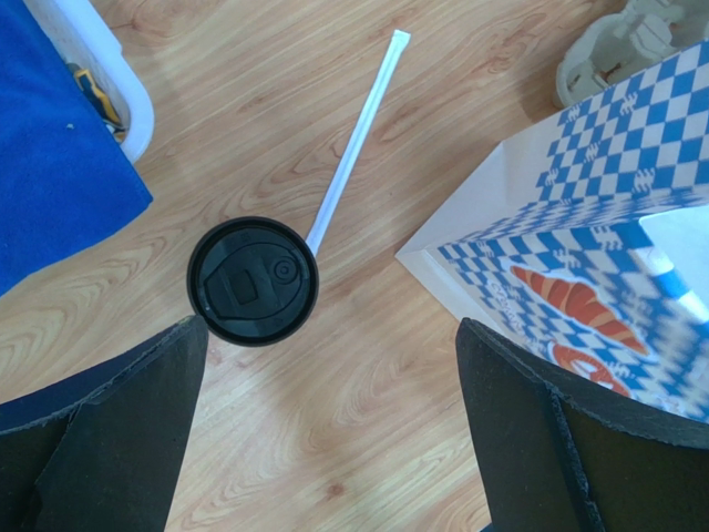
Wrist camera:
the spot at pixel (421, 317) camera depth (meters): 0.44
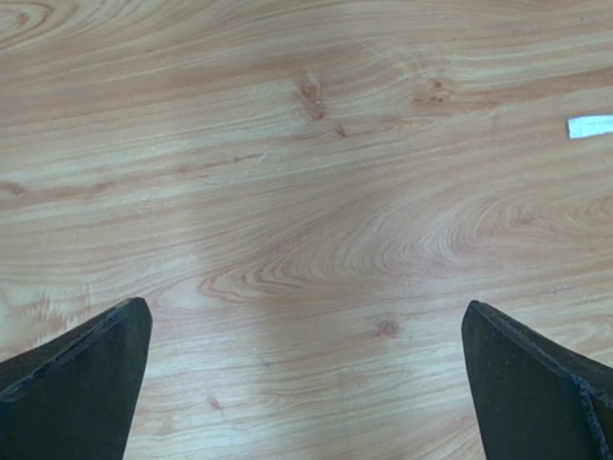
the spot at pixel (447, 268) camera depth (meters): 0.40
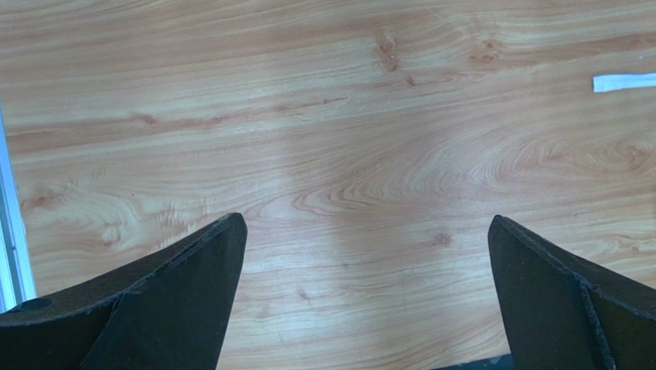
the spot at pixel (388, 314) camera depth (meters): 0.39
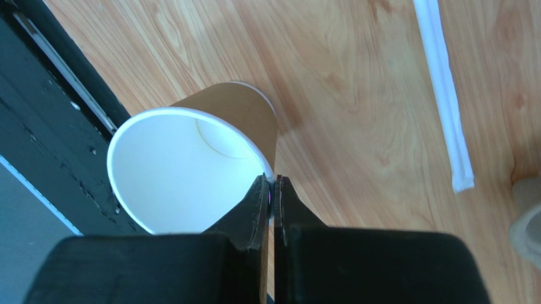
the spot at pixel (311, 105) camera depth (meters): 0.21
